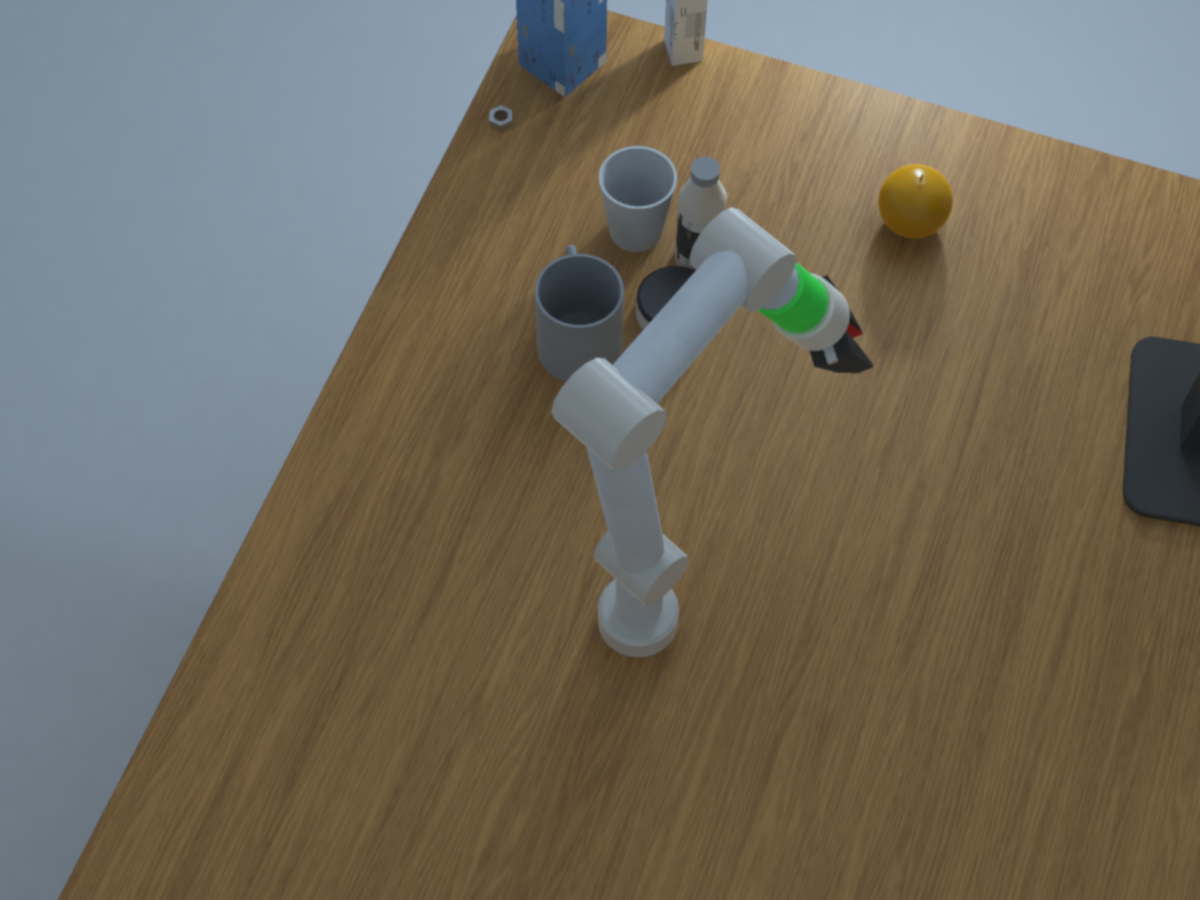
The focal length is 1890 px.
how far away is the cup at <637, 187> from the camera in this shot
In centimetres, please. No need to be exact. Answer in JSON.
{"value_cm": 209}

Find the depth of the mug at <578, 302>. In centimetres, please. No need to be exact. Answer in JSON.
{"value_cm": 204}

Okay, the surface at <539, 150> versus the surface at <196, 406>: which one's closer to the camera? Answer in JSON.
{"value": "surface at <539, 150>"}

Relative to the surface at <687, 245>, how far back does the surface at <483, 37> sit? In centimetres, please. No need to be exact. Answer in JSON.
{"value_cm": 103}

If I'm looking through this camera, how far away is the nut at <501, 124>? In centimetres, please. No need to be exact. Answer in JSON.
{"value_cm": 217}

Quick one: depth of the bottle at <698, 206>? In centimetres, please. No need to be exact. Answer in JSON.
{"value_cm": 198}

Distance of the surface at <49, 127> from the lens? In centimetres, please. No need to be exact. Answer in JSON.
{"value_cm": 297}

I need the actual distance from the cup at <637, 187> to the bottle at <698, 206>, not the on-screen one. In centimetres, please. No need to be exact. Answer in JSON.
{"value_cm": 14}

